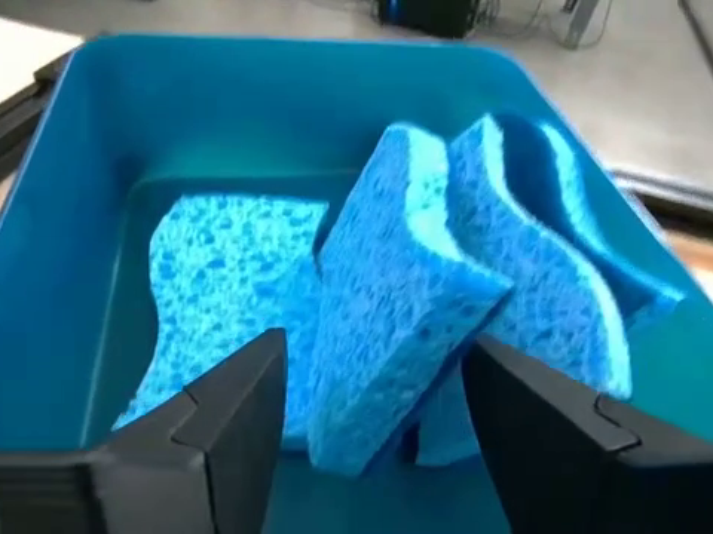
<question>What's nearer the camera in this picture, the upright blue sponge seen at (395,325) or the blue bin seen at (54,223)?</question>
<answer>The upright blue sponge.</answer>
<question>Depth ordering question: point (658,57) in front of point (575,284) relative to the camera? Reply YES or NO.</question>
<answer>NO.</answer>
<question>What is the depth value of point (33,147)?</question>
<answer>14.0 cm.</answer>
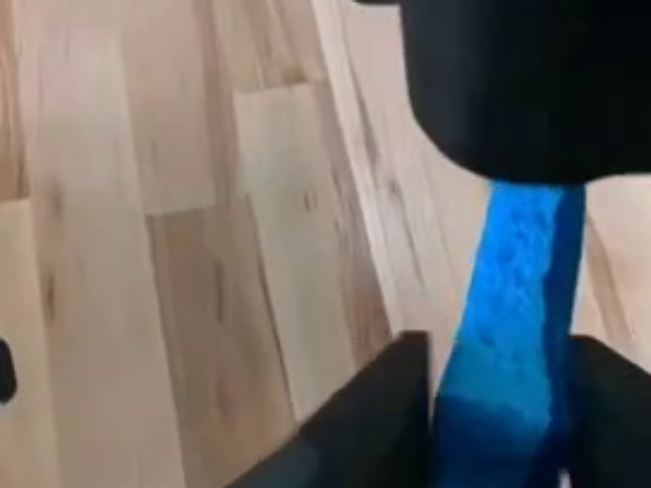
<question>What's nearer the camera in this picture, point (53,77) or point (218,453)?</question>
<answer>Point (218,453).</answer>
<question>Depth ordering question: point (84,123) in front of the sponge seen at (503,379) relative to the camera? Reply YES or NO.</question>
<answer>NO.</answer>
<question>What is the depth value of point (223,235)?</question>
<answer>33.0 cm.</answer>
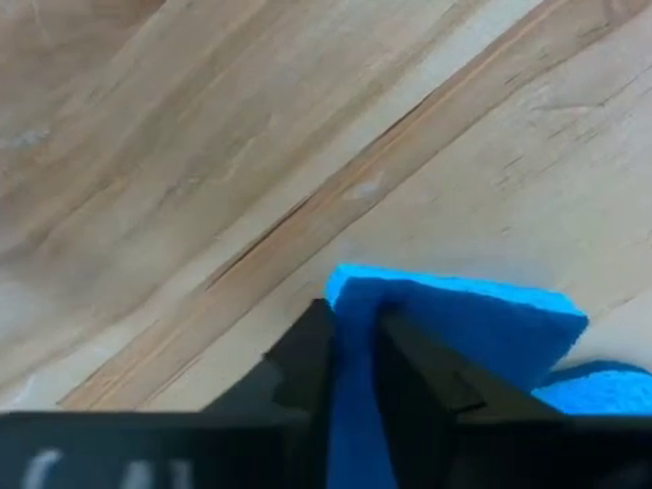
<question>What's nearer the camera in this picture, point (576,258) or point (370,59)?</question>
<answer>Point (370,59).</answer>
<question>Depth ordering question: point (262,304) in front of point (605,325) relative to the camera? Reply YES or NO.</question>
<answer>YES.</answer>
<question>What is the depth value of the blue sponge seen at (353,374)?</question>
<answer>10.0 cm.</answer>
